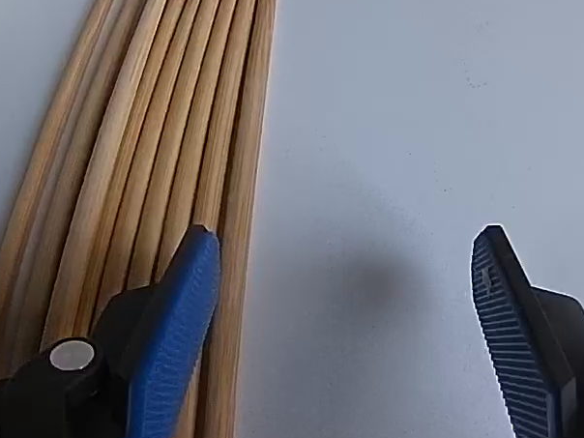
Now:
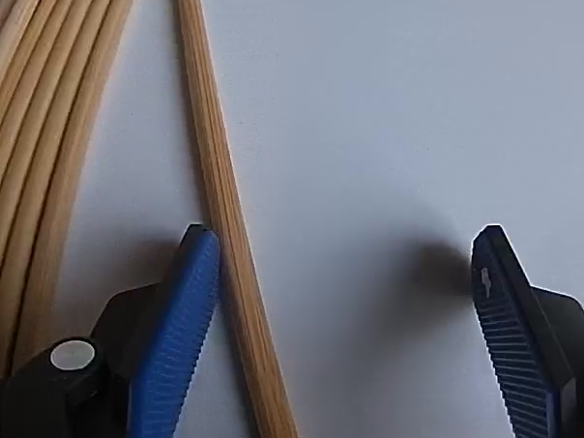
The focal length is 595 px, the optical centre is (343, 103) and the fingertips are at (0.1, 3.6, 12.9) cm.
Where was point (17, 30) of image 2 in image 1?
[135, 75]
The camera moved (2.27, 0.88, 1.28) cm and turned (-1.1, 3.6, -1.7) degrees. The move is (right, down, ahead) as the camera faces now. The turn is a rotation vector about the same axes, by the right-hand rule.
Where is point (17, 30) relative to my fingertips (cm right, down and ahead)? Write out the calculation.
Match in image 1: (135, 75)
Lens distortion: too large to triangulate
Depth by eye ≈ 16.1 cm
Right of the camera ≈ -10.0 cm
Down from the camera ≈ -2.2 cm
From the fingertips = (right, down, depth) - fingertips = (-10.0, -2.2, 16.1) - (0.1, 3.6, 12.9) = (-10.1, -5.8, 3.2) cm
Would the fingertips close on that exact spot? no
